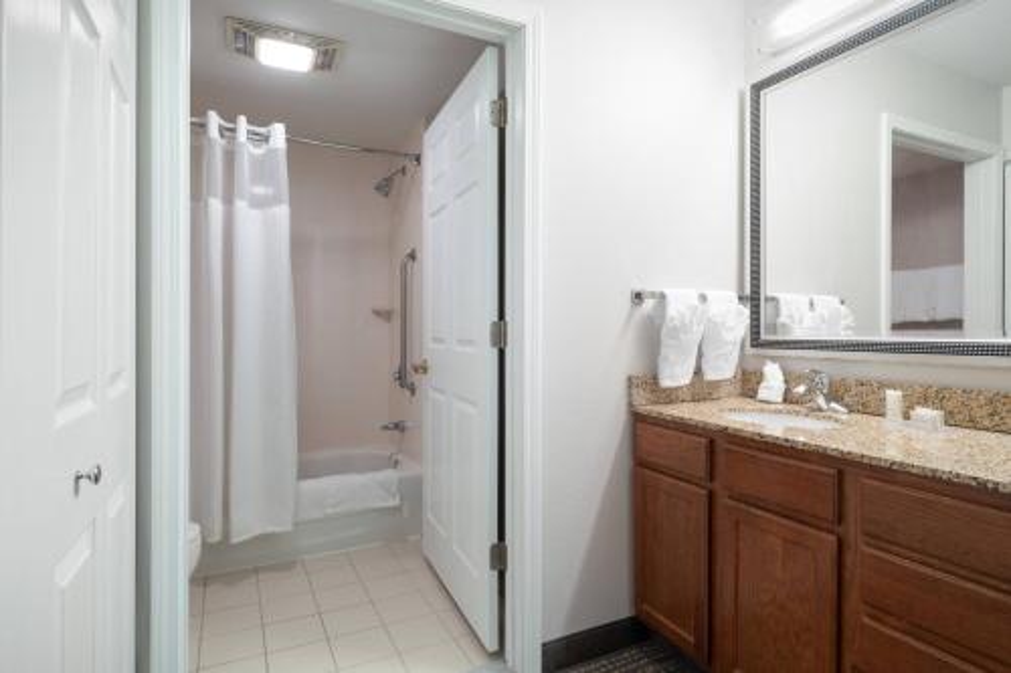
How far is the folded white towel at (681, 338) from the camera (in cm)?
177.4
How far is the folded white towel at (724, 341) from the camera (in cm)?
187.7
